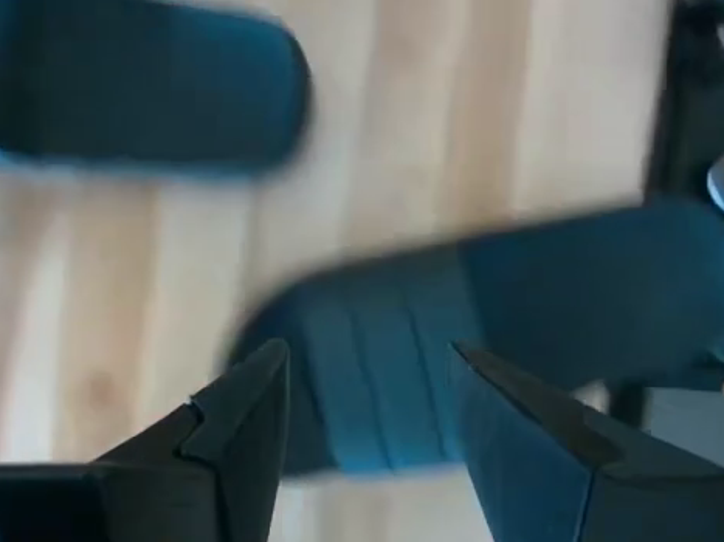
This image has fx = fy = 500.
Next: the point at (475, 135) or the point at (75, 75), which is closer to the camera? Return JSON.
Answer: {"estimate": "point at (75, 75)"}
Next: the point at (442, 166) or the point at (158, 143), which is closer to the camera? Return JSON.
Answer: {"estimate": "point at (158, 143)"}
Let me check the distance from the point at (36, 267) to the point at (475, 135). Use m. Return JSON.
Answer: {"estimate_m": 0.24}
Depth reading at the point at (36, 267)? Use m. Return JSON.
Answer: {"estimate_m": 0.25}
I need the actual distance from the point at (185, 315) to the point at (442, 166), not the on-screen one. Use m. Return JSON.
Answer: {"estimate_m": 0.16}
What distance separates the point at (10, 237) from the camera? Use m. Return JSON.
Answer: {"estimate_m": 0.25}
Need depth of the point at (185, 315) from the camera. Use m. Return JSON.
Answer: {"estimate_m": 0.26}
